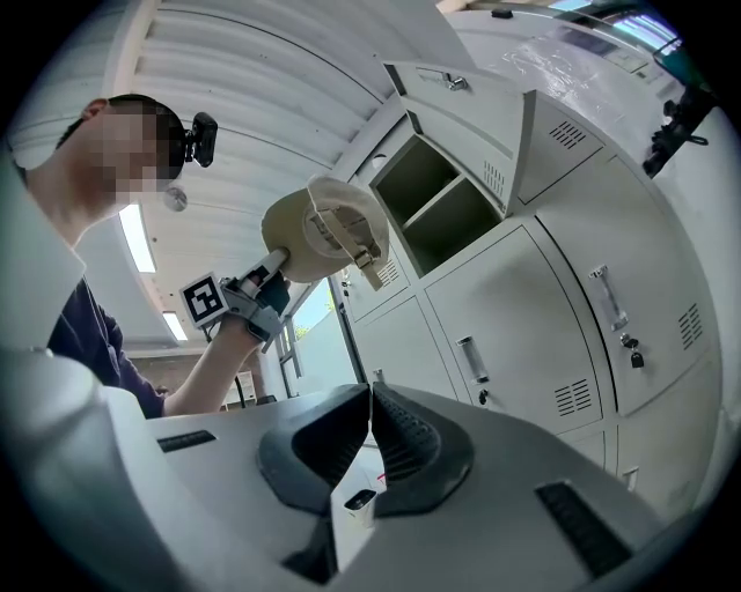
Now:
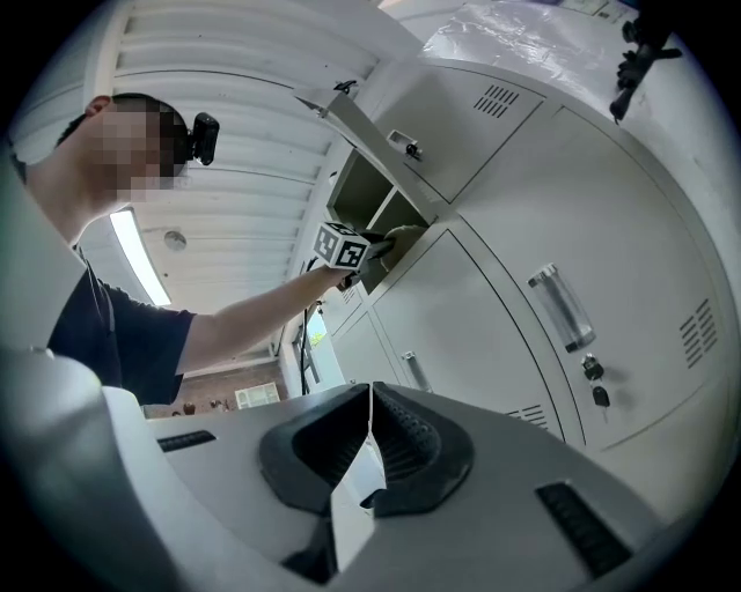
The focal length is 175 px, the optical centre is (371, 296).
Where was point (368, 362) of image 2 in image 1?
[409, 347]
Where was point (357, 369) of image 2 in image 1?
[390, 355]
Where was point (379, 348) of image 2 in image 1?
[425, 334]
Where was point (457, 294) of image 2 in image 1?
[526, 282]
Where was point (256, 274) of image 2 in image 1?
[252, 253]
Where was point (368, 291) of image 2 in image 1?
[420, 275]
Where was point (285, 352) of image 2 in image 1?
hidden
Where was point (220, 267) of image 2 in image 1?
[216, 239]
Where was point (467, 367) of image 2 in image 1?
[528, 349]
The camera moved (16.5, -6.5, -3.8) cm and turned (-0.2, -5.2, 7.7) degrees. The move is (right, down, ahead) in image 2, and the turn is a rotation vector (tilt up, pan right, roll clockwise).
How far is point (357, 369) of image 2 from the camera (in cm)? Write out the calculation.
Same point in image 1: (390, 355)
Lens distortion: small
With the camera's turn undone = (390, 355) rotated by (0.2, 5.2, -7.7) degrees = (414, 351)
Disparity in x = 414 - 357 = 57 px
Pixels from centre = 414 - 371 = 43 px
Depth = (focal length × move right - pixels from centre × move ahead) / disparity = (175 × 16.5 - 43 × (-3.8)) / 57 = (2887.5 - (-163.4)) / 57 = 3050.9 / 57 = 53.5 cm
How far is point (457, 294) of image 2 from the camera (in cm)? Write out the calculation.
Same point in image 1: (526, 282)
Lens distortion: too large to triangulate
Depth by eye ≈ 28.1 cm
